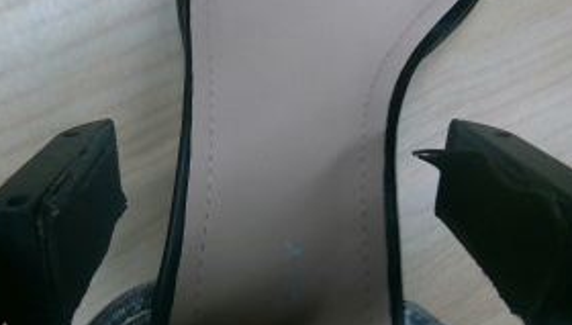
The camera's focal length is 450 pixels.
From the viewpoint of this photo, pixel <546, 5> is 15 centimetres away.
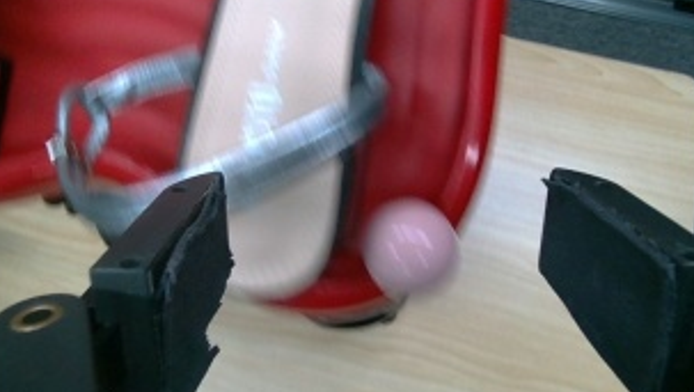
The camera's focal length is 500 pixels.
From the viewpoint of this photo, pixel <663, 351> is 7 centimetres away.
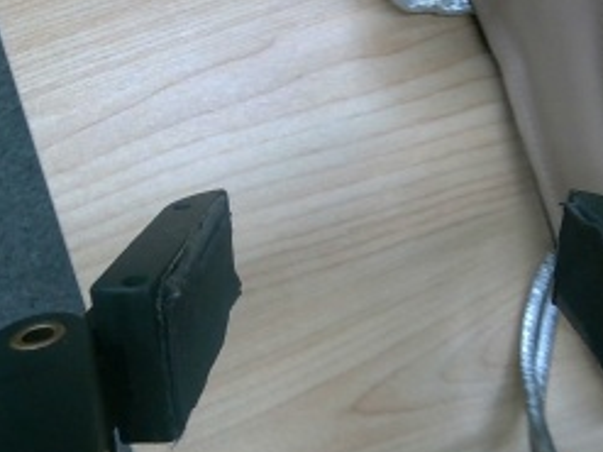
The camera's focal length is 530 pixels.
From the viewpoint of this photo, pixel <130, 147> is 19 centimetres away.
